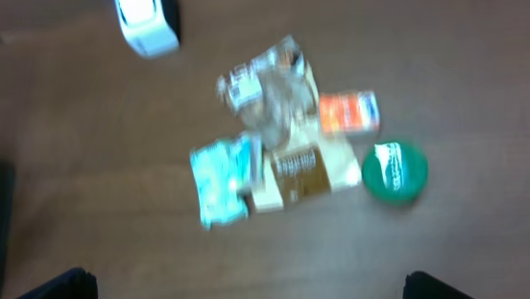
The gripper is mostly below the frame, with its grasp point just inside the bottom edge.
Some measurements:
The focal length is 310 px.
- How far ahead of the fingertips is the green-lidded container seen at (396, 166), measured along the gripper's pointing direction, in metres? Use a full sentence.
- The axial distance from the jaws to the green-lidded container seen at (396, 166) is 0.225 metres.
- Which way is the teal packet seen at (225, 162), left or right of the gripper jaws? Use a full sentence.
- In this image, the teal packet seen at (225, 162) sits on the gripper's left.
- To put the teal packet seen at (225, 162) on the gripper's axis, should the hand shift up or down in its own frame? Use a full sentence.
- To aim directly at the teal packet seen at (225, 162), the end effector must shift, in its own frame, down.
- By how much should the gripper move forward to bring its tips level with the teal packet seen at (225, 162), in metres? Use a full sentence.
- Measured along the approach axis, the fingertips are short of the teal packet seen at (225, 162) by 0.352 metres.
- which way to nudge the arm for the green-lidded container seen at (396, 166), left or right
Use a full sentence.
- In the photo, the green-lidded container seen at (396, 166) is found to the right of the gripper.
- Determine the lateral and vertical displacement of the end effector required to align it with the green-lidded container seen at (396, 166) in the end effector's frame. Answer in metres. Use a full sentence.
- To center the green-lidded container seen at (396, 166) on the tool axis, the gripper moves 0.144 metres right and 0.058 metres down.
